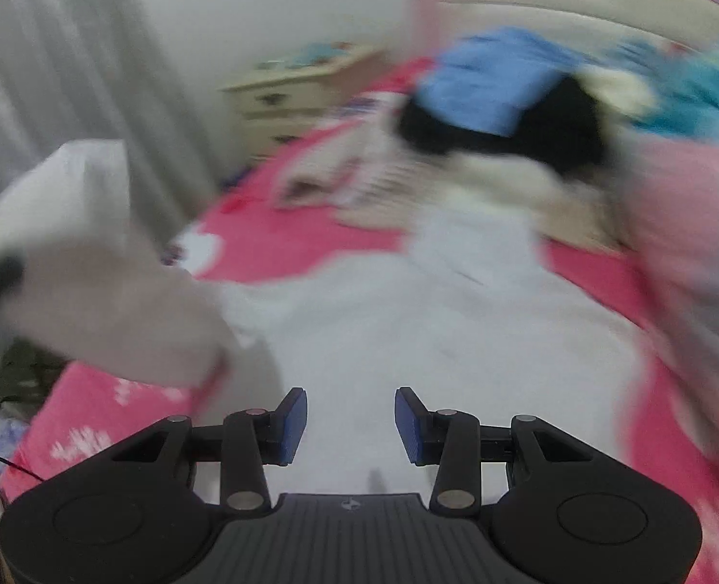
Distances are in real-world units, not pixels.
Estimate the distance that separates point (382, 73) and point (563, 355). ~127.2cm.
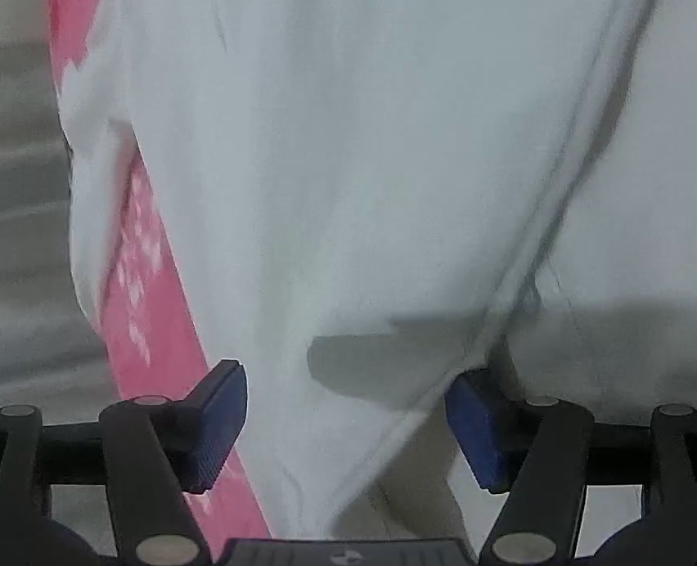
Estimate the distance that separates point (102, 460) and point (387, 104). ~11.2cm.
